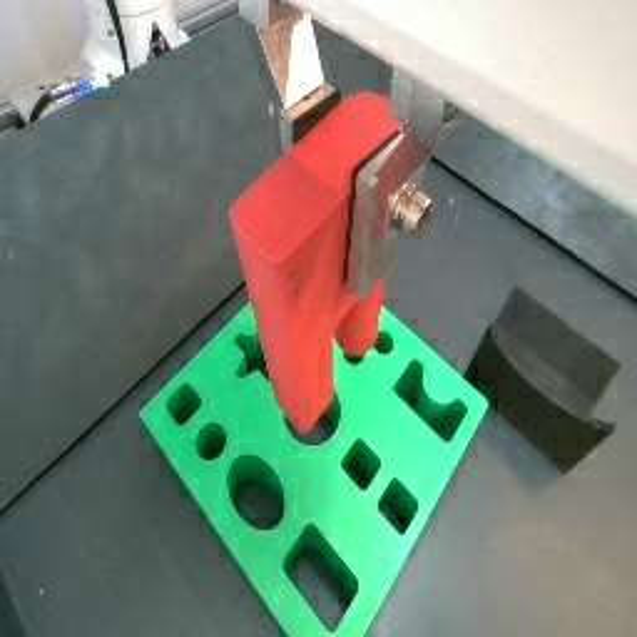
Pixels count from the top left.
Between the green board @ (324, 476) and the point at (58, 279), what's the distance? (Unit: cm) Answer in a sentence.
Between the green board @ (324, 476) and the point at (58, 279), the distance is 28.6 centimeters.

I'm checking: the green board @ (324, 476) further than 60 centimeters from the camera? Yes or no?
No.

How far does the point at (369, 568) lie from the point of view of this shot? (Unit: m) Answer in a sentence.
From the lens, the point at (369, 568) is about 0.297 meters away.

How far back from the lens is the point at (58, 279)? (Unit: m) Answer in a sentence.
Relative to the camera, the point at (58, 279) sits at a depth of 0.369 meters.

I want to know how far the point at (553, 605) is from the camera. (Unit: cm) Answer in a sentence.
From where the picture was taken, the point at (553, 605) is about 33.3 centimeters away.

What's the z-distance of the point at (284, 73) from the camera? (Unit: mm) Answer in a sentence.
The point at (284, 73) appears at a camera distance of 129 millimeters.

